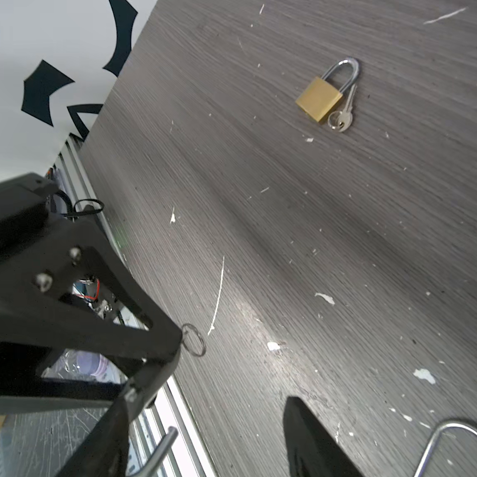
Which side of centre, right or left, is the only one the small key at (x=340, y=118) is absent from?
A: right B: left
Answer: B
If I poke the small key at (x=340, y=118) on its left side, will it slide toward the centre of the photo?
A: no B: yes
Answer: A
